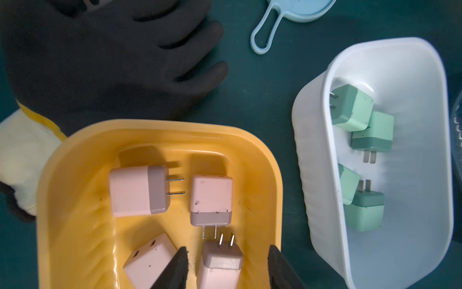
Compute the lateral displacement of the black work glove @ (x=112, y=63) from the center of the fingertips. Use mm. A rough figure will do. Don't use digits.
left ninety-two millimetres

How far the fingers are from the white box @ (x=312, y=149)? Use mm. A rough figure will do. Don't use digits.
one hundred twenty-three millimetres

How distant is the yellow box @ (x=149, y=128) from the gripper fingertips? Use mm. A rough figure will do. Don't use digits.
eighty-seven millimetres

Specify the displacement of the fingertips to the pink plug @ (x=219, y=267), resolved along the gripper's left-right, up-down and forward-back axes. Use mm. A rough figure will do. Don't use digits.
left nine millimetres, down eighty-one millimetres, forward thirty-five millimetres

How much further along its pointing direction must the tool tip go to reach the level of the black work glove @ (x=112, y=63)? Use mm. A rough figure will do. Don't use digits.
eighty-three millimetres

how much up/down does the arm need to go, in the gripper's frame, to face the black work glove @ (x=112, y=63) straight on
Use mm. A rough figure will do. Don't use digits.
up ninety-one millimetres

